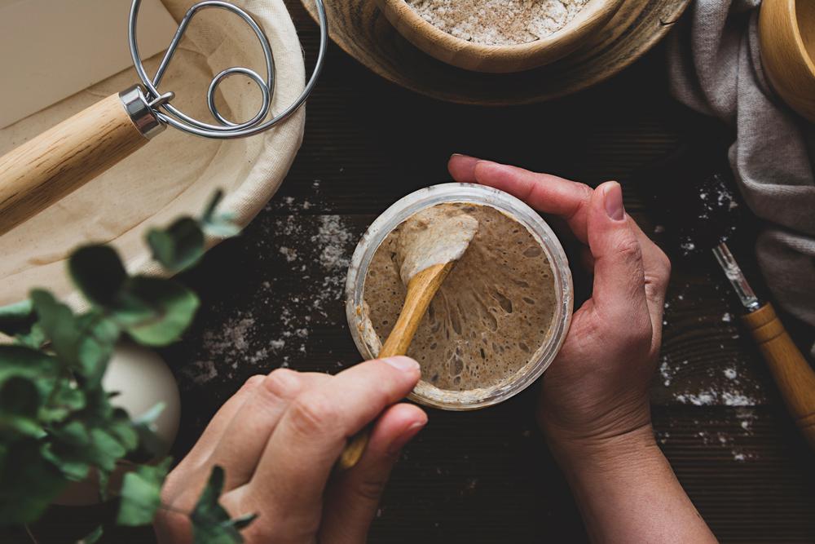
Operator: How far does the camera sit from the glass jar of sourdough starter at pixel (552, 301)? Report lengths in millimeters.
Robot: I'd say 362 mm.
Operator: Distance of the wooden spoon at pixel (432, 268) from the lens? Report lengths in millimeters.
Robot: Estimated at 341 mm.
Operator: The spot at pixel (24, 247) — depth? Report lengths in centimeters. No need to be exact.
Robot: Roughly 40 cm from the viewpoint.
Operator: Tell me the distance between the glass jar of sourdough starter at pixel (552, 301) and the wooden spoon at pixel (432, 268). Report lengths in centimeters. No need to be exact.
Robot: ~6 cm
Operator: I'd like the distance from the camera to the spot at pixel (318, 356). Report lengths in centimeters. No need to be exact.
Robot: The depth is 42 cm.
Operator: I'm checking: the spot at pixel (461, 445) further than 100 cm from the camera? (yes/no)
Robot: no
